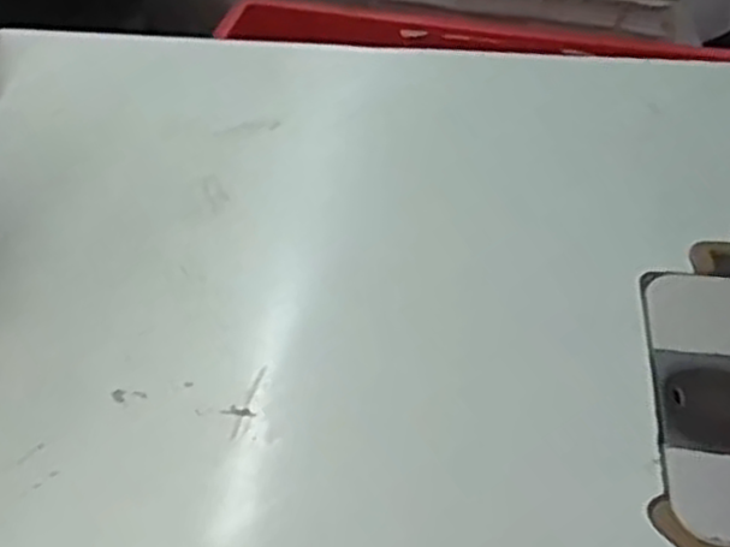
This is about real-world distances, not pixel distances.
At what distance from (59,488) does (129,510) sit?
3.8 centimetres

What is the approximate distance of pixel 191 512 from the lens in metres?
0.471

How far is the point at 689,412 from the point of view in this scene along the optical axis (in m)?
0.504

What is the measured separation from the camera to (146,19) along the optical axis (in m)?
1.496

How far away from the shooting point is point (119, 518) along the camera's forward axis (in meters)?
0.465

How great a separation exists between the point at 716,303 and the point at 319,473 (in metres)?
0.256

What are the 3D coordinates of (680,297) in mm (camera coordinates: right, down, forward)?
(187, 14, 559)

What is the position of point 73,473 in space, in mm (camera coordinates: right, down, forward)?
(-151, 103, 477)

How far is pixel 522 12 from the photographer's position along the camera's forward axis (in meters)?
1.356

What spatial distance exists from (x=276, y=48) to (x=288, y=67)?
0.88 inches

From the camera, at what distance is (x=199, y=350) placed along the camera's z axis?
528 millimetres

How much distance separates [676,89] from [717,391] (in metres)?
0.257

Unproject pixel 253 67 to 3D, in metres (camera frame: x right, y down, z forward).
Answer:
(-0.087, -0.158, 0.703)

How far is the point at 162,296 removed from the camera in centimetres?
56.2

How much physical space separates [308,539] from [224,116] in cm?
34.0

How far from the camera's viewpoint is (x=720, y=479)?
1.566 feet

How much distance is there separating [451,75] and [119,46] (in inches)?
10.49

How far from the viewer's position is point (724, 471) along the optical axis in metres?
0.480
